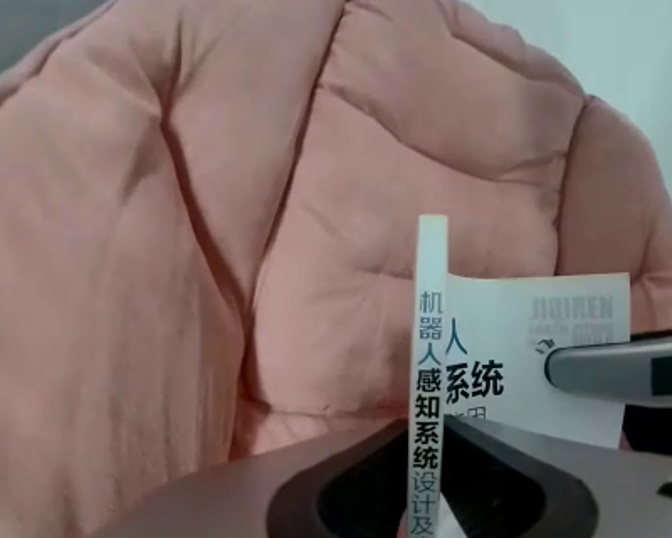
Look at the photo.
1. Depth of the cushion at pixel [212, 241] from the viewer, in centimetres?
16.1 centimetres
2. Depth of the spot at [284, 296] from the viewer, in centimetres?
20.3 centimetres
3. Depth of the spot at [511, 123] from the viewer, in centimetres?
20.1 centimetres
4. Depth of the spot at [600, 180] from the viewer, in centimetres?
21.2 centimetres
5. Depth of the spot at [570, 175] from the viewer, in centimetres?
22.1 centimetres
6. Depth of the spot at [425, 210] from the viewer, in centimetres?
23.3 centimetres
